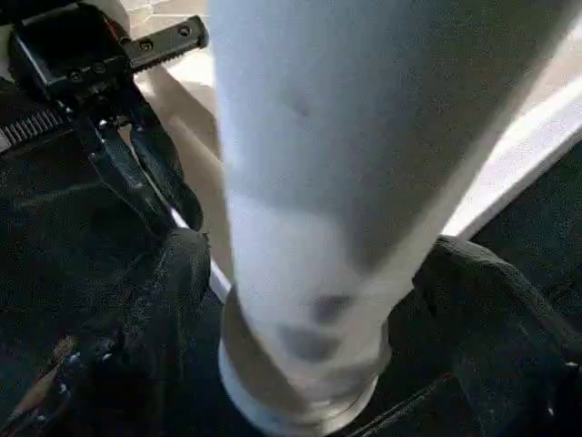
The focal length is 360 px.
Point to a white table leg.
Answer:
[310,218]

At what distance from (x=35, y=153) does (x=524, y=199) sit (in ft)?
1.08

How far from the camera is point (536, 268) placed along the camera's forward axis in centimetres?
20.0

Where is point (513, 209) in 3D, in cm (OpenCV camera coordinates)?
(14.0, -0.7, 22.5)

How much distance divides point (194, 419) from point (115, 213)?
0.13 metres

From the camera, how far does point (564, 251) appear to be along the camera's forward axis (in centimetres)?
20.7

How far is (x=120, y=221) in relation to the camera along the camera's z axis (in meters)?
0.21

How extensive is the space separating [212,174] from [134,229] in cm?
6.1

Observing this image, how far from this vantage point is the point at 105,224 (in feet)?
0.69

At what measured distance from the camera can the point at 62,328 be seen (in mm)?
174

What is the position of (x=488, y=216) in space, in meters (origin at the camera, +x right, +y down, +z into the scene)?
(0.121, -0.003, 0.219)

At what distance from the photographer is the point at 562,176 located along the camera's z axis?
24.4cm

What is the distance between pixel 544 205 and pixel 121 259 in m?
0.26

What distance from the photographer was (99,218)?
0.701 ft

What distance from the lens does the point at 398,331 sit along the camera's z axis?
179mm
